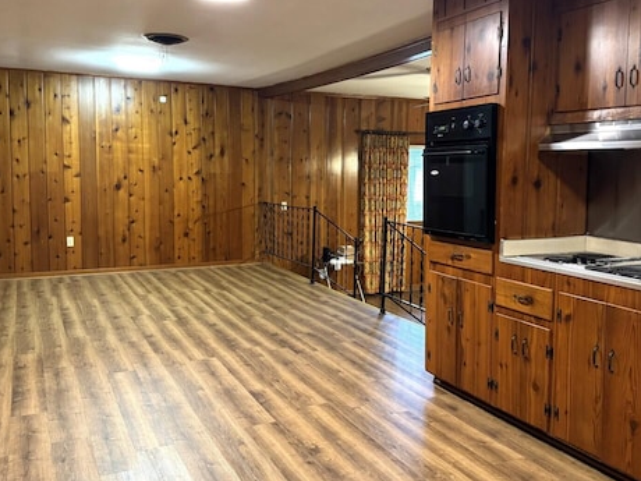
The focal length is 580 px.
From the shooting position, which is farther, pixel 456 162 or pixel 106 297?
pixel 106 297

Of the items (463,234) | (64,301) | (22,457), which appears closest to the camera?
(22,457)

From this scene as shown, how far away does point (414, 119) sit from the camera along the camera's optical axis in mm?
9321

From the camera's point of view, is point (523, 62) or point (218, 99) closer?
point (523, 62)

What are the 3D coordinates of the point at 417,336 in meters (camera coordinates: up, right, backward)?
(-0.78, 0.79, -4.75)

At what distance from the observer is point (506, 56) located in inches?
118

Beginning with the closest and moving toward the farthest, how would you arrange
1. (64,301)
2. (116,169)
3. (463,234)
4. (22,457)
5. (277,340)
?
(22,457), (463,234), (277,340), (64,301), (116,169)

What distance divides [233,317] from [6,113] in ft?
12.6

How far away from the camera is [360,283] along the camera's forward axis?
870 centimetres

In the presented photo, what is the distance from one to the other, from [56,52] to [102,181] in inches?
78.6

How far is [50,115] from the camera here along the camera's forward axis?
6996 mm

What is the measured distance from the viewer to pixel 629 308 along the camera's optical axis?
2.42 metres

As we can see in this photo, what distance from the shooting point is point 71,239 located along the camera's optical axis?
23.8 feet

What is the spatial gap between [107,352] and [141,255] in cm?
342

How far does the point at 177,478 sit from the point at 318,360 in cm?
168

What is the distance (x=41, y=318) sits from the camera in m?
5.27

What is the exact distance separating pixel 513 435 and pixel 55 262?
6.02 m

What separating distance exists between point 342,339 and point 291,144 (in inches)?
173

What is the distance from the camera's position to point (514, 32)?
2.99m

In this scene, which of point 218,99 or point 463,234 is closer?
point 463,234

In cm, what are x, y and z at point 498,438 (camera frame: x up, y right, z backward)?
(-101, 91, -297)

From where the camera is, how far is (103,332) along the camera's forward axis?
15.9ft

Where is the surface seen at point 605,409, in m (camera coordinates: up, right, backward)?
(-0.75, 1.27, -2.56)
